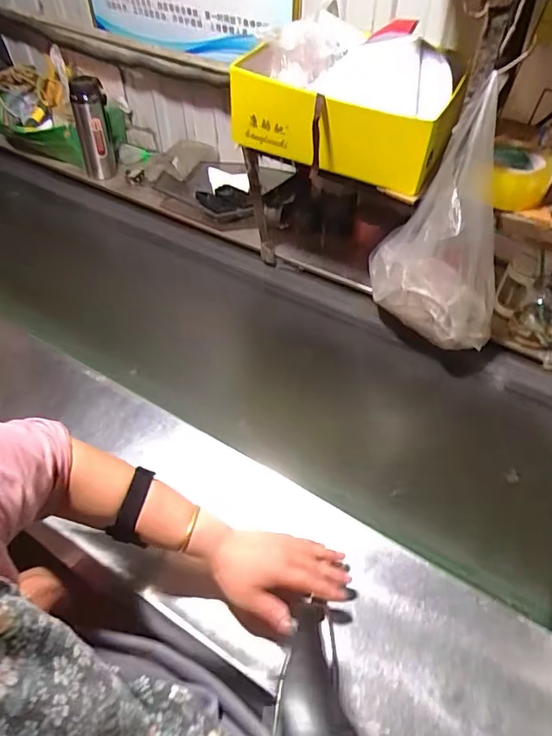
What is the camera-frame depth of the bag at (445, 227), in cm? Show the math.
Edge pixels: (488, 77), (480, 350)
Physical size parallel to the image plane: about 43.5 cm
Apparent size = sqrt((488 - 480)^2 + (350 - 77)^2) = 273 px
Focal length: about 500 px
Depth = focal length * physical size / apparent size = 500 * 43.5 / 273 = 79.7 cm
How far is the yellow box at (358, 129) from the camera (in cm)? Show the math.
Edge pixels: (229, 88), (457, 119)
Physical size parallel to the image plane: about 37.9 cm
Apparent size = sqrt((457 - 229)^2 + (119 - 88)^2) = 230 px
Depth = focal length * physical size / apparent size = 500 * 37.9 / 230 = 82.4 cm
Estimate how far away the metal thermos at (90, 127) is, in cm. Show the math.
Edge pixels: (83, 75), (104, 180)
Physical size parallel to the image plane: about 26.8 cm
Apparent size = sqrt((104 - 83)^2 + (180 - 75)^2) = 107 px
Depth = focal length * physical size / apparent size = 500 * 26.8 / 107 = 125.2 cm
